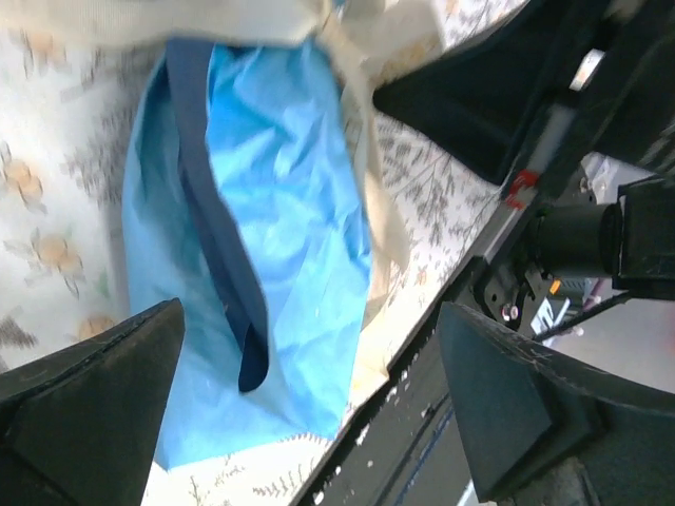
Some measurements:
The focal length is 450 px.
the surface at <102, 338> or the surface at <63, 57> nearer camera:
The surface at <102, 338>.
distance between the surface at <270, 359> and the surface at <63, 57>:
16.9 cm.
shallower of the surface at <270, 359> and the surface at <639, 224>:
The surface at <270, 359>.
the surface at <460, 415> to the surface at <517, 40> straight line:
13.7 cm.
